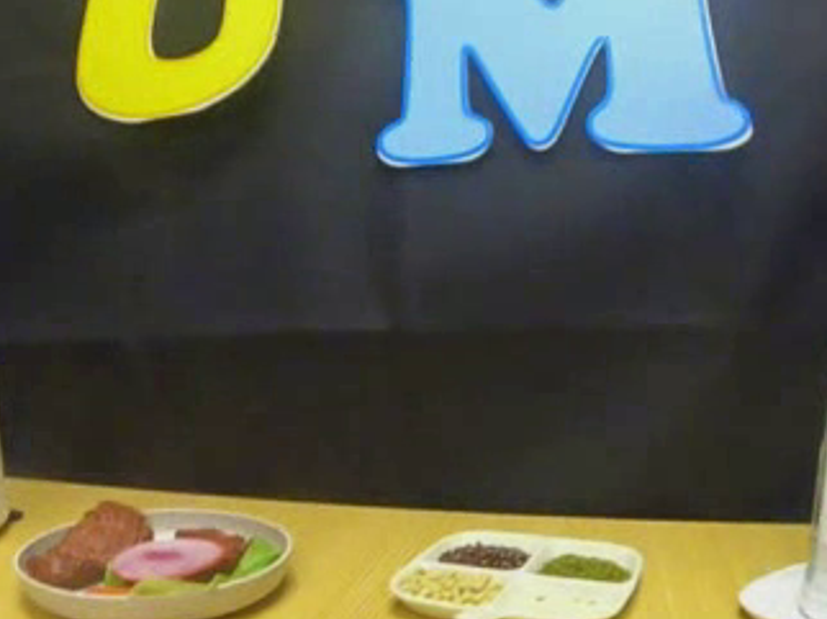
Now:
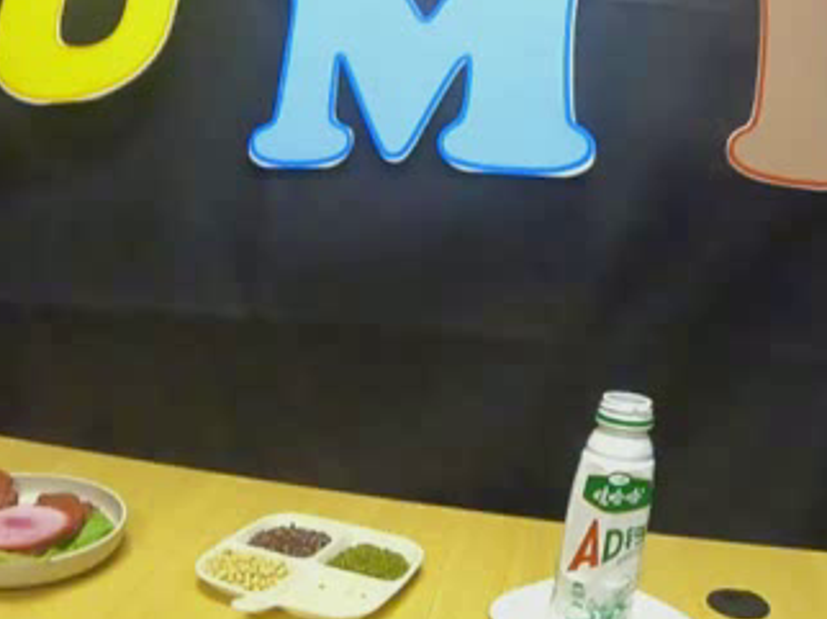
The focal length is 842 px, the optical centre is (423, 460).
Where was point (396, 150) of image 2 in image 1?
[542, 137]
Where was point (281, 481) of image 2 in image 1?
[442, 507]
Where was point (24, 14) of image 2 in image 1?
[110, 33]
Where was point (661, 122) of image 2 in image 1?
[804, 92]
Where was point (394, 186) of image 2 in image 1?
[541, 175]
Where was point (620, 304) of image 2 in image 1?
[787, 283]
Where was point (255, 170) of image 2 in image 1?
[386, 171]
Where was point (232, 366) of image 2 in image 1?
[378, 383]
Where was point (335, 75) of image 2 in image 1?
[464, 67]
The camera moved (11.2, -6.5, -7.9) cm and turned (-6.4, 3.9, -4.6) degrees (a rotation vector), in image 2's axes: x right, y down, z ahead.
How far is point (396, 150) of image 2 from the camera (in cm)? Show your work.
Match in image 1: (542, 137)
Lens distortion: too large to triangulate
Estimated depth: about 74.9 cm
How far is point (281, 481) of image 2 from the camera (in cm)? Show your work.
Match in image 1: (442, 507)
Lens distortion: small
Corrected for the turn = (442, 507) rotated by (6.4, -3.9, 4.6) degrees = (385, 412)
Parallax in x = 385 - 281 = 104 px
Pixels from centre = 385 - 423 = -38 px
Depth = (focal length * move right - pixels from centre * move ahead) / parallax = (842 * 11.2 - (-38) * (-7.9)) / 104 = (9430.4 - 300.2) / 104 = 9130.2 / 104 = 87.8 cm
